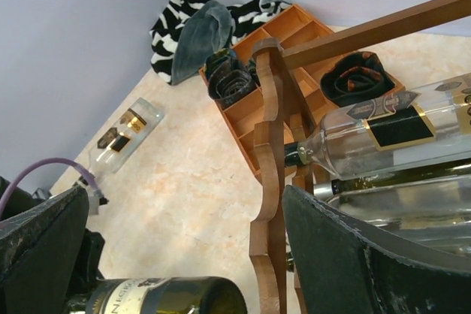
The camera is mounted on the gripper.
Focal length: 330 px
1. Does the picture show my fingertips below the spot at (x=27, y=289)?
No.
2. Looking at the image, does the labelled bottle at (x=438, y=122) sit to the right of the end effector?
Yes.
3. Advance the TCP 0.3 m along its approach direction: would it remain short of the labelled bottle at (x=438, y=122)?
No.
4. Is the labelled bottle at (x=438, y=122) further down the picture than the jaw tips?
No.
